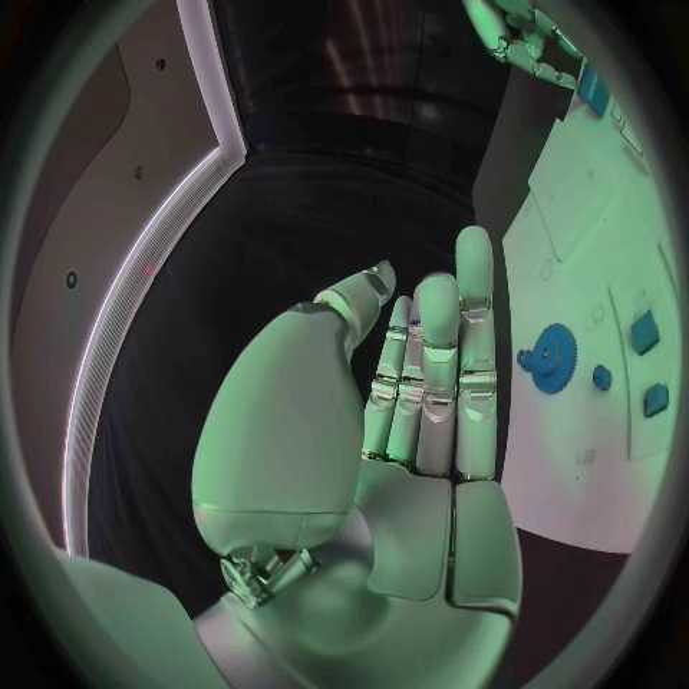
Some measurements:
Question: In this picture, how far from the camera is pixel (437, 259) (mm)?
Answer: Pixel (437, 259) is at a depth of 739 millimetres.

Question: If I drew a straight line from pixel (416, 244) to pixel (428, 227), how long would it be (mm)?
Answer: Measured point to point, pixel (416, 244) and pixel (428, 227) are 128 millimetres apart.

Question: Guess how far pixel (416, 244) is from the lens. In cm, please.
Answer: Measured from the camera, pixel (416, 244) is 76.7 centimetres away.

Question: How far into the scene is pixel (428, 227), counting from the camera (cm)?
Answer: In camera coordinates, pixel (428, 227) has a depth of 80.3 centimetres.

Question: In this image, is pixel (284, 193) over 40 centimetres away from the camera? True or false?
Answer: true

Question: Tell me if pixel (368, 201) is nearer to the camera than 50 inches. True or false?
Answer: true

